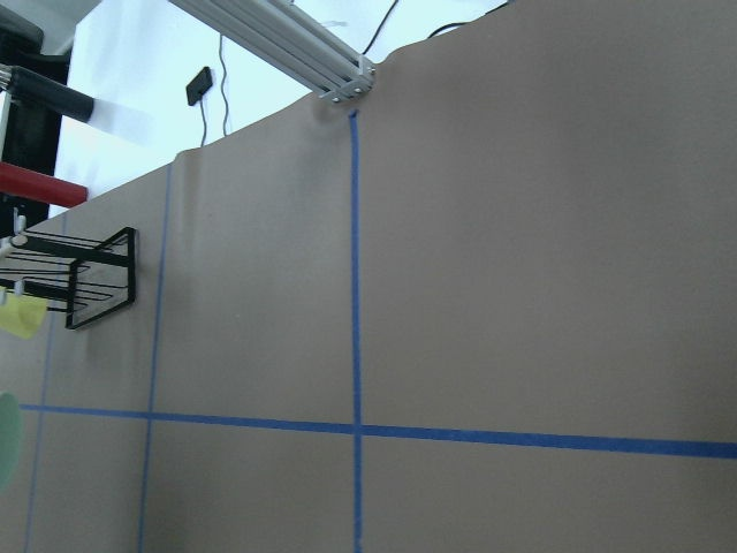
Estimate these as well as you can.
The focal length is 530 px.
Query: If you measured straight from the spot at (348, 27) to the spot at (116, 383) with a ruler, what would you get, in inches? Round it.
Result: 27 inches
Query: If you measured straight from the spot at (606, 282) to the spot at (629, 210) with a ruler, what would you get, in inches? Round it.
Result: 2 inches
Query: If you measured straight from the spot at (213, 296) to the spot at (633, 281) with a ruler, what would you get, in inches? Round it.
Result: 21 inches
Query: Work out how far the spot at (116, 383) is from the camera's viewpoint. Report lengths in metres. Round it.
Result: 0.86 metres
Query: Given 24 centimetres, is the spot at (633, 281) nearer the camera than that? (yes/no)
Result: no
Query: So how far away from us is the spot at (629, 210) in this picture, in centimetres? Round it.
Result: 41 centimetres
